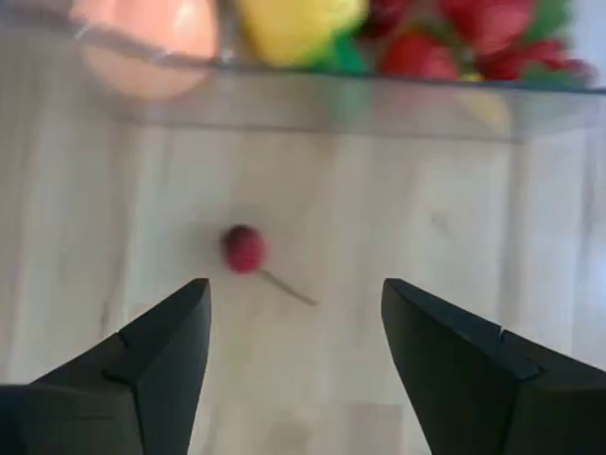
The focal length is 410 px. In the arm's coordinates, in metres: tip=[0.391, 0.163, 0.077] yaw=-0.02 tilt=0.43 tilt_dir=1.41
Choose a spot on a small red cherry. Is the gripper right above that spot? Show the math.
Small red cherry: pixel (243, 248)
Where the gripper would land: (279, 277)
Error right in the image: about -0.017 m
Error up in the image: about 0.014 m
Image right, in the arm's axes = (cos(yaw), sin(yaw)) = (cos(-0.02), sin(-0.02)) = (1.000, -0.020)
Image up, in the arm's axes = (-sin(yaw), cos(yaw)) = (0.020, 1.000)
Move = error right * image right + error up * image up = -0.017 * (1.000, -0.020) + 0.014 * (0.020, 1.000) = (-0.017, 0.014) m
New position = tip + move = (0.391, 0.163) + (-0.017, 0.014) = (0.374, 0.177) m
Distance to move = sqrt((-0.017)^2 + 0.014^2) = 0.022 m
Lined up (within 0.02 m)? 0.022 >= 0.02, so no
